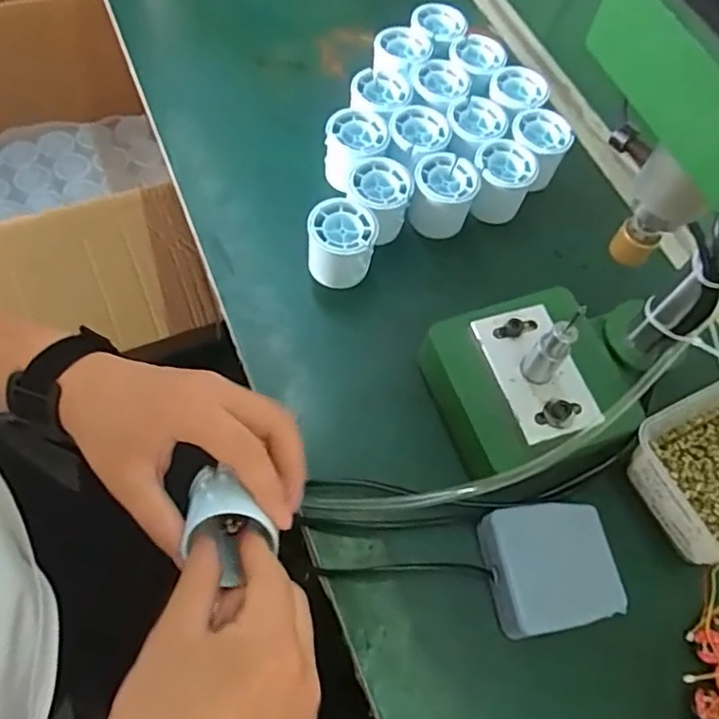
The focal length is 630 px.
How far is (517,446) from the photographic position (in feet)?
1.38

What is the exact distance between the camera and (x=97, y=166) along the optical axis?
0.97 metres

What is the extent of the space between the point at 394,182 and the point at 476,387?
0.638ft

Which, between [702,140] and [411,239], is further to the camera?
[411,239]

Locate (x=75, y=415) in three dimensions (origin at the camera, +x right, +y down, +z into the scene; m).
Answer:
(-0.168, 0.033, 0.371)

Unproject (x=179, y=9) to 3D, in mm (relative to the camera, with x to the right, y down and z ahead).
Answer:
(-193, -375, 674)

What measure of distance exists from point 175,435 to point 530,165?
379mm

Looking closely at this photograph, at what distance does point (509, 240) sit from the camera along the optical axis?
583 mm

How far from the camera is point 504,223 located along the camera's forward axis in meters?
0.58

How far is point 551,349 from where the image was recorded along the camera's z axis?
16.13 inches

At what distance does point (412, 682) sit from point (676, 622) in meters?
0.19

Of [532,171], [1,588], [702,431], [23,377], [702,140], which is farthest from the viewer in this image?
[532,171]

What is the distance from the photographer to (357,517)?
430 mm

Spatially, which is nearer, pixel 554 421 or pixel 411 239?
pixel 554 421

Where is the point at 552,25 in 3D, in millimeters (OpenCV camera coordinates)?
(264, -457, 857)

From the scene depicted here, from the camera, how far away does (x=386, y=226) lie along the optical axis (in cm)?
52.0

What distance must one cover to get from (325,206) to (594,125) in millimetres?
341

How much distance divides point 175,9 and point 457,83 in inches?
12.81

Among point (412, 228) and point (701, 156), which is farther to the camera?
point (412, 228)

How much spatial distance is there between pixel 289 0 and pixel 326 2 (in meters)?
0.04

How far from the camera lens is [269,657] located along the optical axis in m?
0.27

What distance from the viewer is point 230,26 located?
675 mm

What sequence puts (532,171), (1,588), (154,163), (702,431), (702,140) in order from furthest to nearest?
1. (154,163)
2. (532,171)
3. (702,431)
4. (1,588)
5. (702,140)
